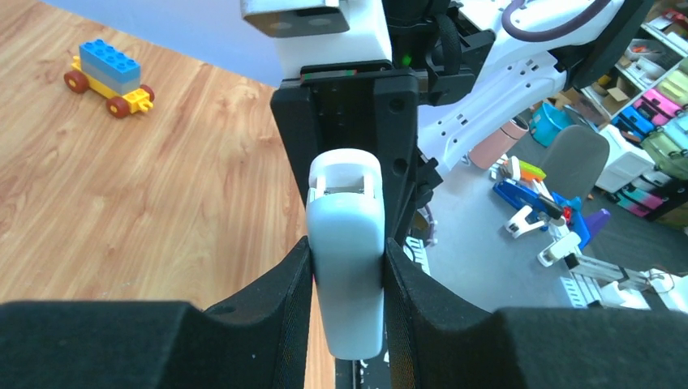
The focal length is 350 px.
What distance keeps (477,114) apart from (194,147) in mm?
396

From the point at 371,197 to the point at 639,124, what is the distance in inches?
175.23

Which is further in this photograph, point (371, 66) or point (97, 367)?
point (371, 66)

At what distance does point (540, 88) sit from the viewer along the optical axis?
42.3 centimetres

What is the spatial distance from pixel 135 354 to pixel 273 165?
1.764 ft

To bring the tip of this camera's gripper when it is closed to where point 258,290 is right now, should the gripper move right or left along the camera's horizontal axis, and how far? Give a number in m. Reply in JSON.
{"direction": "left", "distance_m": 0.022}

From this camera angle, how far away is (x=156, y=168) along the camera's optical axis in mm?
458

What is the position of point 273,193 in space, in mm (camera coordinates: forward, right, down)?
(520, -113, -7)

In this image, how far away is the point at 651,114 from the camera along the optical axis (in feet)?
11.072

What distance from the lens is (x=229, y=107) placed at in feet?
1.952

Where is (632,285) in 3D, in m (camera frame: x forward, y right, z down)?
(0.779, 0.635, 0.197)

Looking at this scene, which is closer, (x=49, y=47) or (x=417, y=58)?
(x=417, y=58)

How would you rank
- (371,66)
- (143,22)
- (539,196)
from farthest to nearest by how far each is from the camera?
1. (539,196)
2. (143,22)
3. (371,66)

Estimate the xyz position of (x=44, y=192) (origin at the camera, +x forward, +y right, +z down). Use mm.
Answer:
(378, -334, -6)

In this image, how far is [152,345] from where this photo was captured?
0.105 ft

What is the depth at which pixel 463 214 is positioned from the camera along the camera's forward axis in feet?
2.296

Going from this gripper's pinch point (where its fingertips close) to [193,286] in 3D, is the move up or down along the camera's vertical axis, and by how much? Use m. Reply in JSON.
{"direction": "down", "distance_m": 0.080}

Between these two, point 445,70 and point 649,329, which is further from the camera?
point 445,70

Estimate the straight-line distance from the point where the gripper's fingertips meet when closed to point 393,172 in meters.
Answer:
0.055

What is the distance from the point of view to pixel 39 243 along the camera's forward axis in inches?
13.62

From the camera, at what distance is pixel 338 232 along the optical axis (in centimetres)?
11.9

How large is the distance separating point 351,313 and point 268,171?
431mm

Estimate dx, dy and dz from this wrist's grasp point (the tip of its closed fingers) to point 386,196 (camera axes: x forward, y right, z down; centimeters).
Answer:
(4.0, 2.0, -1.9)

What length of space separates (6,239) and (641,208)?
180.62 inches

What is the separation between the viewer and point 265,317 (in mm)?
62

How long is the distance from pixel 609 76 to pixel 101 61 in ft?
16.146

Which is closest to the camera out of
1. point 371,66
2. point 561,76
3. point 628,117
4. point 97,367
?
point 97,367
